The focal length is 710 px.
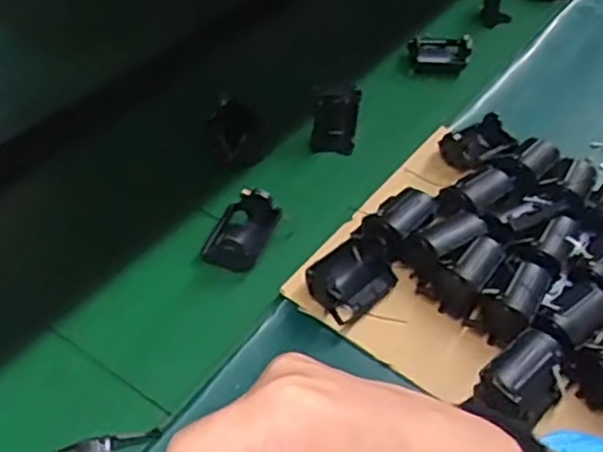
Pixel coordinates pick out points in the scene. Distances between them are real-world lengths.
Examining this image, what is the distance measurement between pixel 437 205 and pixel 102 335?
31.3cm

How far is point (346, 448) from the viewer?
0.26 metres

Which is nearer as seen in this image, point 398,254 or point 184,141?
point 398,254

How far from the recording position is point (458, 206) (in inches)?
25.15

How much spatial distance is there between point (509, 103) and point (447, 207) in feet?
0.72

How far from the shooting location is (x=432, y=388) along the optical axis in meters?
0.55

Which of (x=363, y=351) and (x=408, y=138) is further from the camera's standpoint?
(x=408, y=138)

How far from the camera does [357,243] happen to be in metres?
0.62

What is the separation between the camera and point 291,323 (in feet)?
1.89

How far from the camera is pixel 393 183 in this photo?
0.68 m

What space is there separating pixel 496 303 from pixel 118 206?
374 mm

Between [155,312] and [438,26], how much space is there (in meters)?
0.51

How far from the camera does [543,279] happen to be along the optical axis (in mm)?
587

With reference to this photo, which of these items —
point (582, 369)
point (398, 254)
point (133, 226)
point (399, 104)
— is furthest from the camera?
point (399, 104)

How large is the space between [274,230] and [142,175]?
157mm

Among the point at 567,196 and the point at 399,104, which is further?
the point at 399,104

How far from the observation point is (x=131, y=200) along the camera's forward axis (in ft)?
2.33

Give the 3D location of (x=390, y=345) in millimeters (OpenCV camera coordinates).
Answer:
(71, 95, 572)

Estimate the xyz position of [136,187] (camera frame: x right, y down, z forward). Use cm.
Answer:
(-16.6, -3.9, 70.9)

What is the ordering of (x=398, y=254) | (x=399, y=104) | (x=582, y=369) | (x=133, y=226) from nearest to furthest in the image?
1. (x=582, y=369)
2. (x=398, y=254)
3. (x=133, y=226)
4. (x=399, y=104)

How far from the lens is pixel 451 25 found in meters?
0.88

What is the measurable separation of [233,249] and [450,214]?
0.640 feet

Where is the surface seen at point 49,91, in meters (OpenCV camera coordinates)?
(-0.261, -0.139, 0.727)
